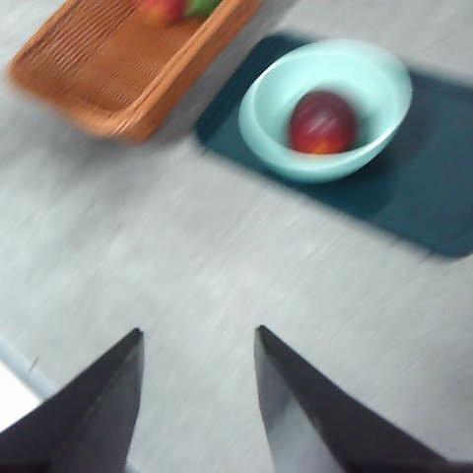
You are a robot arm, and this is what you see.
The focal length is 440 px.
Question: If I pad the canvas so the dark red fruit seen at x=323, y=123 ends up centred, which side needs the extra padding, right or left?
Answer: right

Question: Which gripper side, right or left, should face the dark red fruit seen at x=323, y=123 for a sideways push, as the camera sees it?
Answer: right

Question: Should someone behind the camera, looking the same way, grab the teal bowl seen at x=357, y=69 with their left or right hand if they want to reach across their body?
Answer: left

